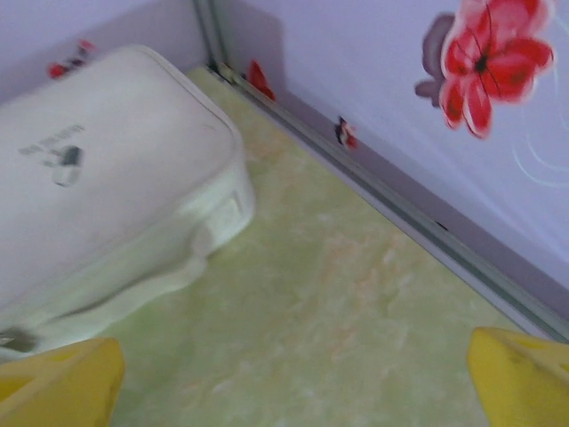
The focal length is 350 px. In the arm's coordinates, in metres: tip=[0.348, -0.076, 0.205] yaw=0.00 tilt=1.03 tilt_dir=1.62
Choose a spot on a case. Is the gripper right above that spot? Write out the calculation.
Case: pixel (98, 169)
Spot straight below the gripper: (318, 409)
Gap right in the picture ≈ -0.162 m
Gap up in the picture ≈ 0.165 m
Picture right, in the arm's axes = (cos(yaw), sin(yaw)) = (cos(0.00), sin(0.00)) = (1.000, 0.000)
Picture up, in the arm's axes = (-sin(yaw), cos(yaw)) = (0.000, 1.000)
Move = gap right × picture right + gap up × picture up = -0.162 × (1.000, 0.000) + 0.165 × (0.000, 1.000) = (-0.162, 0.165) m
Goal = tip + move = (0.348, -0.076) + (-0.162, 0.165) = (0.186, 0.089) m
Length of the move = √((-0.162)² + 0.165²) = 0.231 m
Lined up (within 0.02 m)? 0.231 ≥ 0.02, so no
